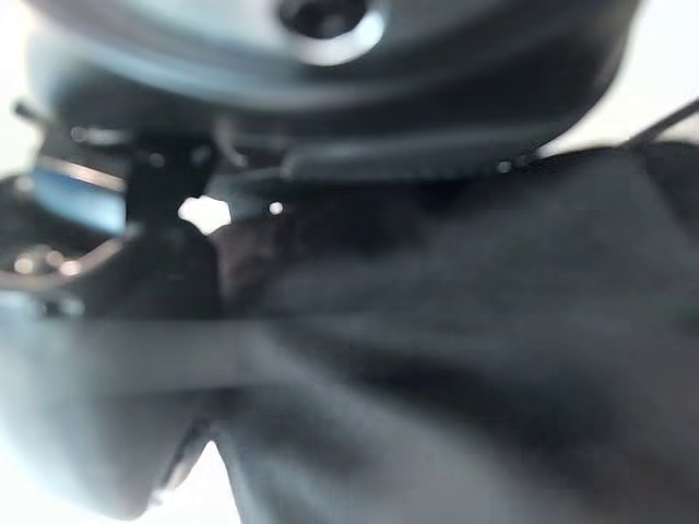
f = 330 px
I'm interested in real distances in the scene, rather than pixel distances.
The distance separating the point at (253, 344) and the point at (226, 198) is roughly 0.036 meters.
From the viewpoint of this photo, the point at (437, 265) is 0.074 meters away.
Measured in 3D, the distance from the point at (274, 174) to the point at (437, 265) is 0.042 meters.
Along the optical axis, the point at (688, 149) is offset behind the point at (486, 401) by 0.022 meters.
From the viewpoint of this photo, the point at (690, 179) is 0.069 meters away.
